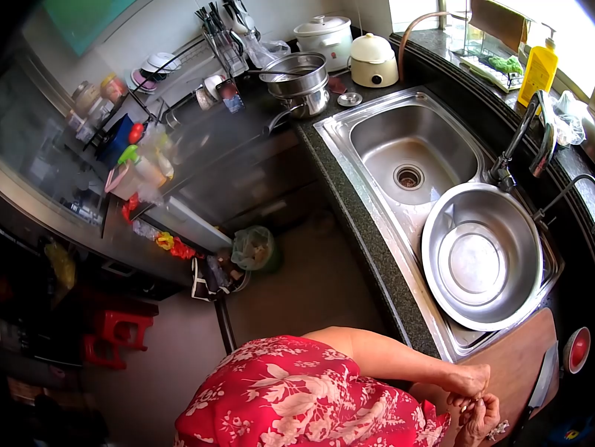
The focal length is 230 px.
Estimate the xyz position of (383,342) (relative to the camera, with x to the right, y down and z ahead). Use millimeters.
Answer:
(124, 174, 285)

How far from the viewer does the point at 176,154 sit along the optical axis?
0.86m

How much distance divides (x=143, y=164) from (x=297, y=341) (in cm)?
89.2

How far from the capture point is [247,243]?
124.7 cm

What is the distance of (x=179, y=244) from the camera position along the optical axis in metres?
1.16

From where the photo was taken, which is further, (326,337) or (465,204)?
(465,204)

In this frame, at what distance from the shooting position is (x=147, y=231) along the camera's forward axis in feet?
3.28

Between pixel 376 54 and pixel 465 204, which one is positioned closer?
pixel 465 204

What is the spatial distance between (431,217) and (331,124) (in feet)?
1.40

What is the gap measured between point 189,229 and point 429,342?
1187 millimetres

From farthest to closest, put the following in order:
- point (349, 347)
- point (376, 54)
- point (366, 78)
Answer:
point (366, 78), point (376, 54), point (349, 347)

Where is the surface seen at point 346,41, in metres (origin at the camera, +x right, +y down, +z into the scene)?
(0.180, -0.717, 0.671)

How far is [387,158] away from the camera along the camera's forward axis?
2.528ft

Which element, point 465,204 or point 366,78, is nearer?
point 465,204

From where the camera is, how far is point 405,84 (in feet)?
2.22

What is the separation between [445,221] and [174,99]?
1313 millimetres

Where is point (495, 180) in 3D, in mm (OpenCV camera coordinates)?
(529, -118, 431)

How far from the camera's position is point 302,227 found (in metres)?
1.43

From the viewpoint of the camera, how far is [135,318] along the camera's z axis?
1585 mm

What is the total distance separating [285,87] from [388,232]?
0.51m

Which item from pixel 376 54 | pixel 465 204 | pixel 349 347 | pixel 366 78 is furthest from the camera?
pixel 366 78

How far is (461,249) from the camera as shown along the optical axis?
18.39 inches

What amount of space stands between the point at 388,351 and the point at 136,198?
3.530 ft
